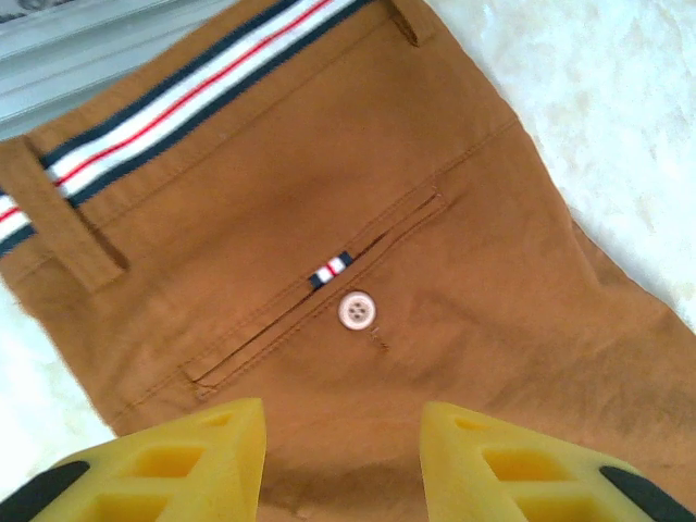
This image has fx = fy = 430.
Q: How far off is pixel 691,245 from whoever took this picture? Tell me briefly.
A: Estimated at 292 mm.
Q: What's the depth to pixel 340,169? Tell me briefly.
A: Somewhere near 190 mm.
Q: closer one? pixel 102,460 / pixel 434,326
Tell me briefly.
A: Pretty sure it's pixel 102,460.
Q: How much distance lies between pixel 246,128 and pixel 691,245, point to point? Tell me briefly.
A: Roughly 306 mm.
